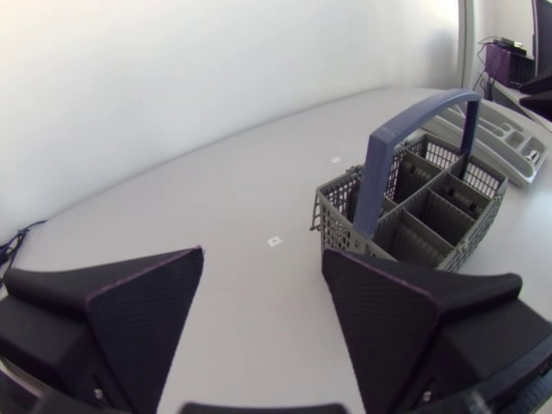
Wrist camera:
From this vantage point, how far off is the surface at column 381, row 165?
Depth: 17.1 centimeters.

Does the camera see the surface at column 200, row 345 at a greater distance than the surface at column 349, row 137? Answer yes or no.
no

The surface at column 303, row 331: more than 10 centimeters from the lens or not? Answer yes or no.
yes

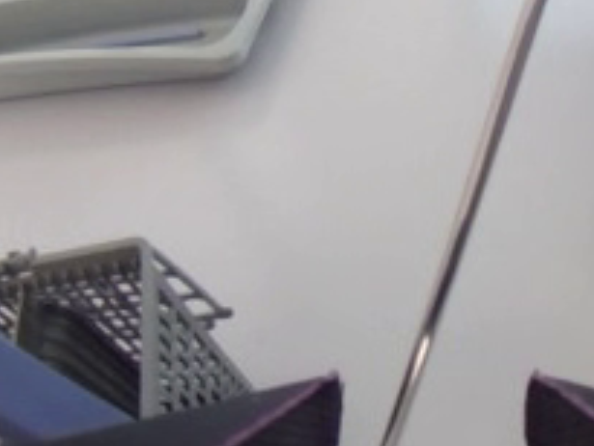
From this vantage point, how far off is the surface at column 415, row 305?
Depth: 30.2 centimeters.

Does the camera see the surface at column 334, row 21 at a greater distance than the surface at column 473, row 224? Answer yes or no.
yes

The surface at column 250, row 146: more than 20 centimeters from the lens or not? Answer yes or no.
yes

